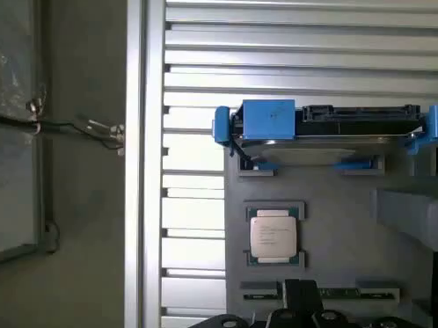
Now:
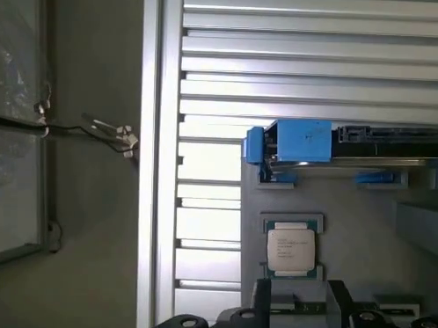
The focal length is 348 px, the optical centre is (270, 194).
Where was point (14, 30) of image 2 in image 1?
[9, 32]
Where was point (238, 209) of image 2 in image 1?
[222, 198]
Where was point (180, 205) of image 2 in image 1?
[166, 195]
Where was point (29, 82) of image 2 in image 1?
[24, 83]
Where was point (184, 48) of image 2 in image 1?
[167, 42]
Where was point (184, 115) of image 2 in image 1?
[168, 107]
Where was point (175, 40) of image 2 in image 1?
[158, 34]
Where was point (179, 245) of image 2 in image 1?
[166, 235]
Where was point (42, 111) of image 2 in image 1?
[34, 108]
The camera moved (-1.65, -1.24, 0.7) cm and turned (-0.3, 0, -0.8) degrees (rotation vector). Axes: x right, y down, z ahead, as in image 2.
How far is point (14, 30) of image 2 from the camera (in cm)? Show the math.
Same point in image 1: (9, 32)
Lens distortion: small
Corrected for the turn = (9, 32) rotated by (0.3, 0, 0.8) degrees = (11, 26)
Disparity in y = 26 − 30 = -4 px, too small to triangulate
Depth ≈ 99.8 cm
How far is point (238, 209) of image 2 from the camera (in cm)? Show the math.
Same point in image 1: (222, 198)
Lens distortion: small
Corrected for the turn = (222, 198) rotated by (0.3, 0, 0.8) degrees = (222, 196)
Disparity in x = 222 − 238 = -16 px
Pixels from centre = 222 − 270 = -48 px
Depth = (focal length × move right − pixels from centre × move ahead) / disparity = (348 × (-1.65) − (-48) × 0.7) / (-16) = (-574.2 − (-33.6)) / (-16) = -540.6 / (-16) = 33.8 cm
